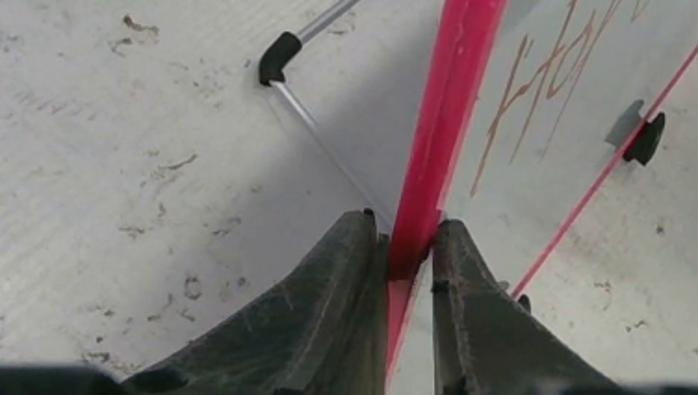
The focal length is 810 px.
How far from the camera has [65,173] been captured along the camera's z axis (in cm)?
31.3

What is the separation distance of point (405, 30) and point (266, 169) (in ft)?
0.34

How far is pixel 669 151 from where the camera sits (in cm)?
45.8

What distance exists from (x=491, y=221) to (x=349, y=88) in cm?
9.3

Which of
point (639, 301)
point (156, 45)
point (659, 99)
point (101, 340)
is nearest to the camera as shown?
point (101, 340)

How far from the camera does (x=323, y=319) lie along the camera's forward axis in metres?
0.10

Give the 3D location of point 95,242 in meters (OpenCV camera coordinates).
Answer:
(-0.094, 0.016, 0.313)

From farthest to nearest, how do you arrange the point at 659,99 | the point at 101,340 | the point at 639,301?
the point at 659,99 → the point at 639,301 → the point at 101,340

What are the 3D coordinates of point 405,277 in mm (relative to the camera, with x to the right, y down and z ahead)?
(10, 13, 136)

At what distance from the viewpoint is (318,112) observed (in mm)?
364

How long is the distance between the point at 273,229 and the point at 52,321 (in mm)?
91

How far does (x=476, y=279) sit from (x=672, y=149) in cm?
39.4

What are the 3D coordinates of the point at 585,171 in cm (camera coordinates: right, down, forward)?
(12.8, -1.4, 42.2)

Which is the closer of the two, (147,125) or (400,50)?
(147,125)

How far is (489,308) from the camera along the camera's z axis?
0.10m

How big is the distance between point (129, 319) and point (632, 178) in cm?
27.8

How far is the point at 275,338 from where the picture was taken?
3.56 inches

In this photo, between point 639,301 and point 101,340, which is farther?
point 639,301

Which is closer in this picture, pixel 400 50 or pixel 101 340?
pixel 101 340

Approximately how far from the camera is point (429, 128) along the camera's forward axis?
112 mm

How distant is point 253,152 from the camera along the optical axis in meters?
0.35

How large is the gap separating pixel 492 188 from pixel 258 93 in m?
0.12

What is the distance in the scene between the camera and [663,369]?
42.2cm
